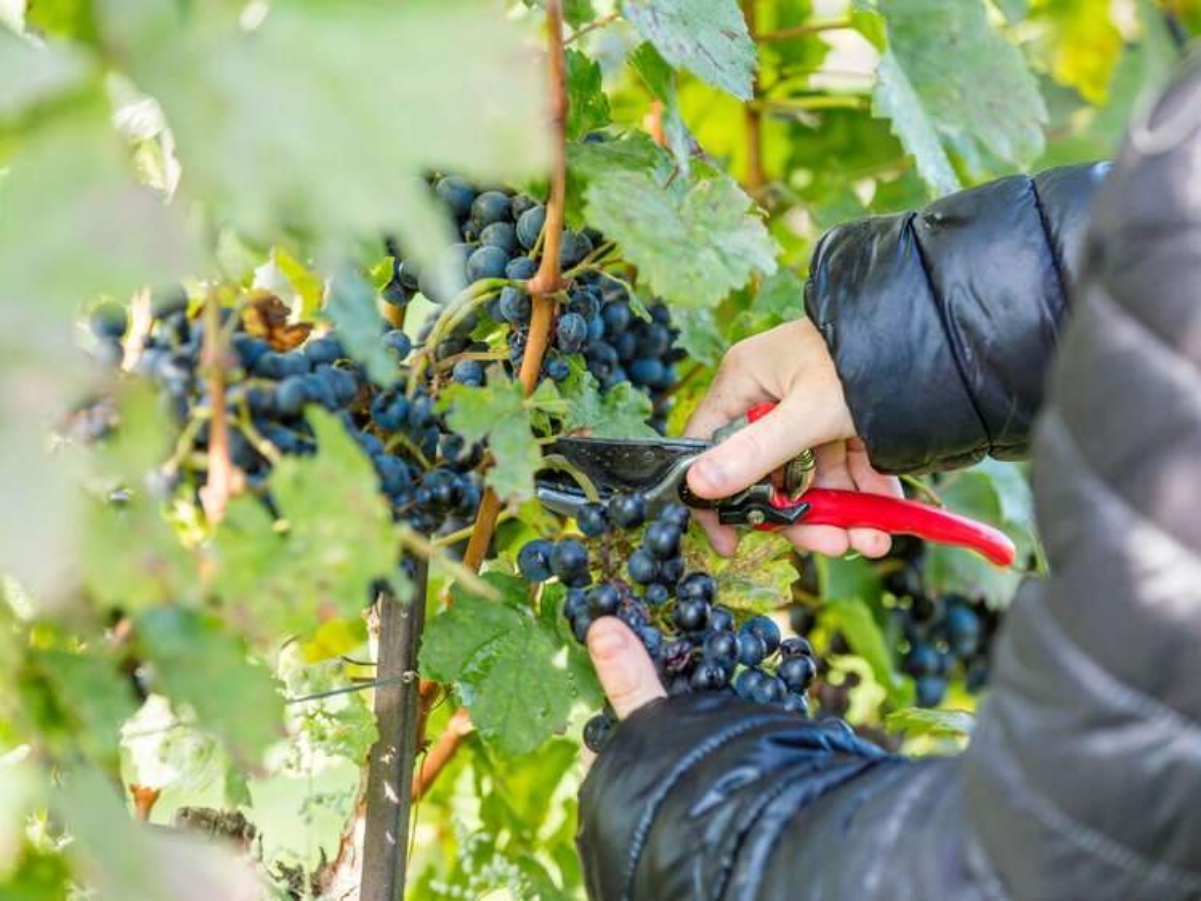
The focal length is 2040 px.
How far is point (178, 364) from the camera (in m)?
0.747
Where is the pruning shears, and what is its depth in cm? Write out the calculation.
Pixel: (759, 497)
Edge pixels: (550, 452), (1012, 542)
Size in pixels = sqrt((1012 - 550)**2 + (542 - 452)**2) = 471 px
True size ~ 21.6 cm
Distance = focal length * true size / size in pixels = 2040 * 21.6 / 471 = 93.6 cm
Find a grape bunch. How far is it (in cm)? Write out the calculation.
Pixel: (284, 401)
Edge pixels: (92, 327), (480, 481)
Size in pixels = sqrt((480 - 92)**2 + (481 - 327)**2) = 417 px
True size ~ 16.2 cm
Distance = focal length * true size / size in pixels = 2040 * 16.2 / 417 = 79.3 cm
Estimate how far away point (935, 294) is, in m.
0.960
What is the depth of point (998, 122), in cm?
119.1
